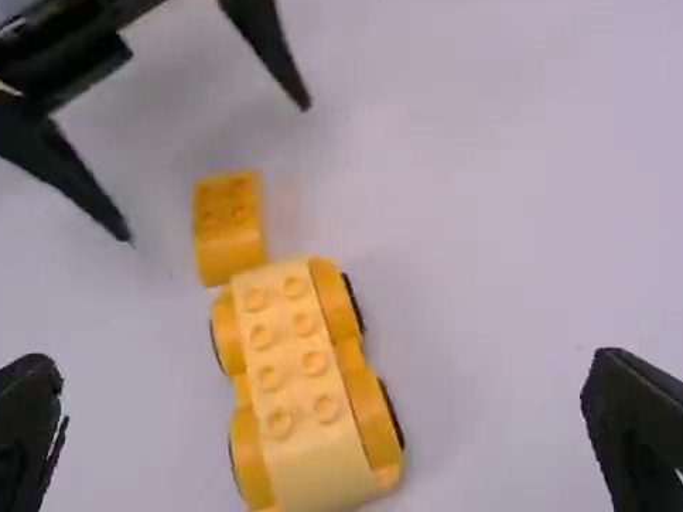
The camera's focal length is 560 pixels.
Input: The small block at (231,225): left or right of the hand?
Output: left
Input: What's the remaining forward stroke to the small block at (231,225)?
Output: 15.6 centimetres
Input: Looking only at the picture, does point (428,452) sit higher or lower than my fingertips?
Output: lower
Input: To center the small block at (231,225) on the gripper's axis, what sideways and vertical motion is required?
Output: 4.4 centimetres to the left; 6.2 centimetres down
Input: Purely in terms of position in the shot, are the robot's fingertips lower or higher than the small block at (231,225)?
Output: lower
